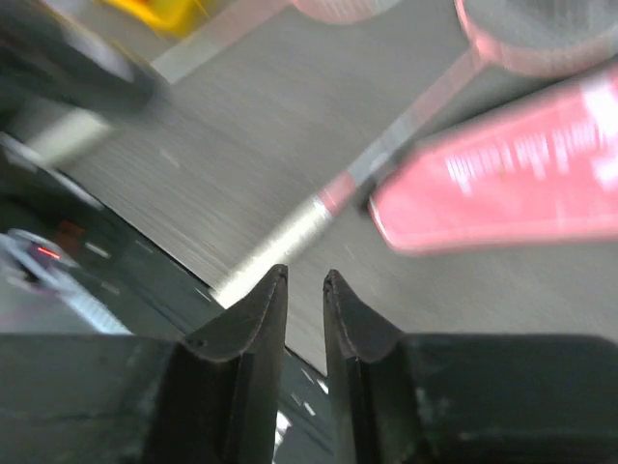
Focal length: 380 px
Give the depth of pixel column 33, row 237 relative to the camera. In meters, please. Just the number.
0.510
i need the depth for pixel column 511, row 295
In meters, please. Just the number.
0.387
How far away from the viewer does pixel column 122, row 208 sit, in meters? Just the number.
0.500
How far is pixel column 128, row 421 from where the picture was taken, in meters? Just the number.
0.030
